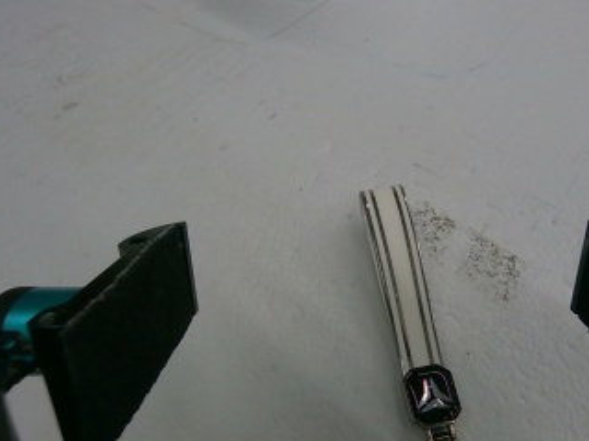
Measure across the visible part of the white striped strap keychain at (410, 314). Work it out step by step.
Actual size ≈ 1.4 cm
Opposite edges: (391, 320), (430, 310)
Size in the image = √((430 - 391)² + (320 - 310)²) = 40 px
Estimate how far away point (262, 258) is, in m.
0.17
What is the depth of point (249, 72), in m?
0.24
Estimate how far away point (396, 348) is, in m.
0.14
